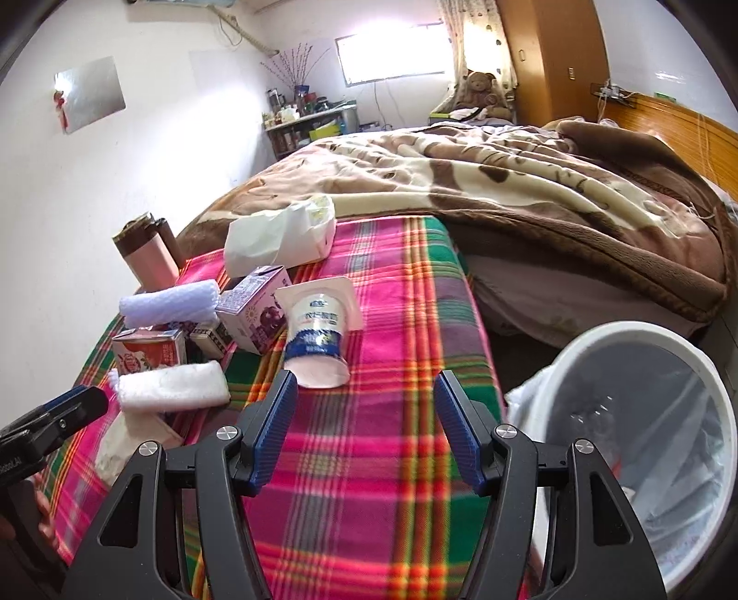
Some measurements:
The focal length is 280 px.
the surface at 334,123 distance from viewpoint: 192.1cm
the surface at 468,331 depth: 21.9cm
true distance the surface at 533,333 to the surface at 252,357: 44.2cm
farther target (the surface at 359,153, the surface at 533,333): the surface at 359,153
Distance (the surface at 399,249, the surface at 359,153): 87.2cm
